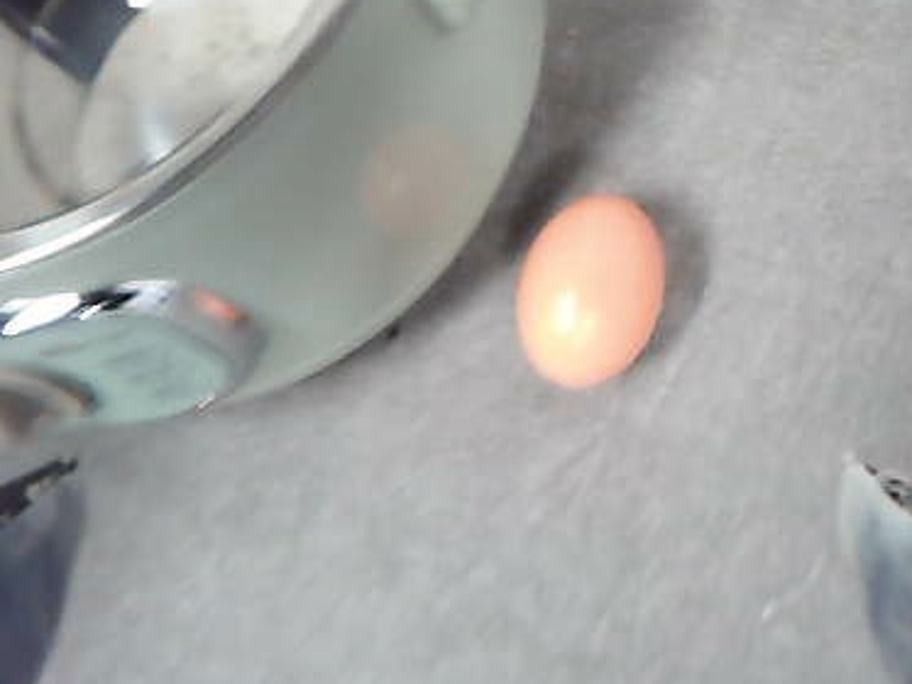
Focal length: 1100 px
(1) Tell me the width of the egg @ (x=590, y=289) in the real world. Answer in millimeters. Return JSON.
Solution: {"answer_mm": 43}
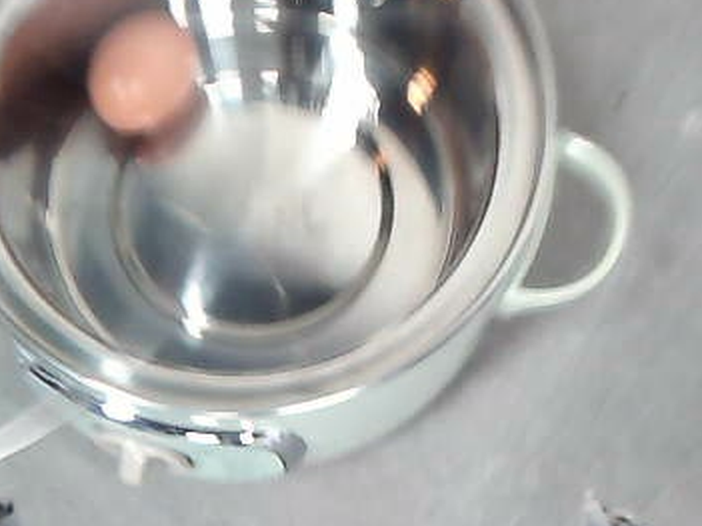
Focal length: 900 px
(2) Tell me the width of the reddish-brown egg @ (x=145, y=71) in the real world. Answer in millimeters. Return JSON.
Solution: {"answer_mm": 55}
